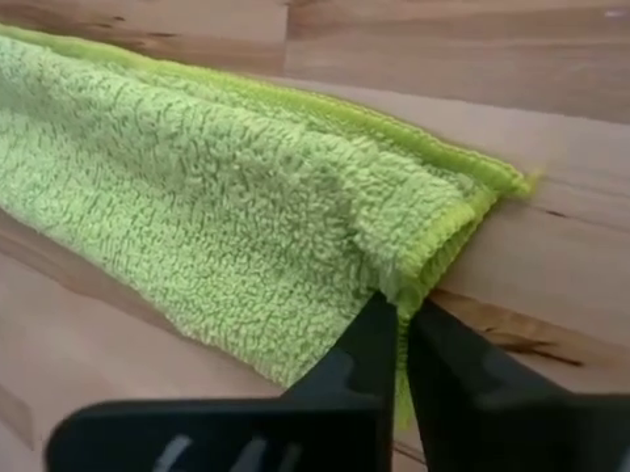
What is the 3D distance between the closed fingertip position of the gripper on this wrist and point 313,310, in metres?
0.024

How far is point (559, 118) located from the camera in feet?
0.245

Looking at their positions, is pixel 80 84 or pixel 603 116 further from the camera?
pixel 80 84

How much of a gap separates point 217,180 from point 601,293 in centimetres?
9.5

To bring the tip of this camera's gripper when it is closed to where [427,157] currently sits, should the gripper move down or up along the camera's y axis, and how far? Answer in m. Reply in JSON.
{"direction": "up", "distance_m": 0.036}

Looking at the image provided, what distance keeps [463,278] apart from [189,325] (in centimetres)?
8.4

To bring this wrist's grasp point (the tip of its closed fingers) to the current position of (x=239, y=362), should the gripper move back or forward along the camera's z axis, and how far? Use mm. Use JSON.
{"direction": "forward", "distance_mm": 25}

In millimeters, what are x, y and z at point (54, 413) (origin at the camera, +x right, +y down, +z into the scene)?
(-108, 74, 190)

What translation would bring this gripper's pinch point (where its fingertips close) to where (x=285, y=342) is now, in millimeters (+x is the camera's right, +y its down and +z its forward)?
(-31, 10, 11)

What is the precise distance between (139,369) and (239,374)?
0.043 meters

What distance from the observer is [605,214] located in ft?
0.241

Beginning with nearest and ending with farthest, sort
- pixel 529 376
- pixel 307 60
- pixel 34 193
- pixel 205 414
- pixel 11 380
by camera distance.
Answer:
1. pixel 205 414
2. pixel 529 376
3. pixel 307 60
4. pixel 34 193
5. pixel 11 380

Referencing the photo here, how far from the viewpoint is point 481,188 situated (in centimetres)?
8.4

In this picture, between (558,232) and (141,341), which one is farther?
(141,341)

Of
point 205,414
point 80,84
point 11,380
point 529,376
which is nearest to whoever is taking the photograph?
point 205,414

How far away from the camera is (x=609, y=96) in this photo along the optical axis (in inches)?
2.76

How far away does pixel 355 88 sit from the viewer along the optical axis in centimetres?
9.5

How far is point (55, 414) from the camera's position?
0.624 feet

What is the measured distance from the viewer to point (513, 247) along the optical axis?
0.273ft

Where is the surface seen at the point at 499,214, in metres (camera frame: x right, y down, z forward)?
(0.038, -0.004, 0.083)

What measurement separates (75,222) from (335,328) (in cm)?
9.9

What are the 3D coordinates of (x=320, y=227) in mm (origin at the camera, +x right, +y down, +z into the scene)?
(2, -2, 105)

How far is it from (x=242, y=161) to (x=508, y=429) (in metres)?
0.086

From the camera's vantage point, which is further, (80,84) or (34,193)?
(34,193)

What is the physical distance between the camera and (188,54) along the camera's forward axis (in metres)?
0.118

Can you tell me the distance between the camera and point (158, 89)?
12.4 centimetres
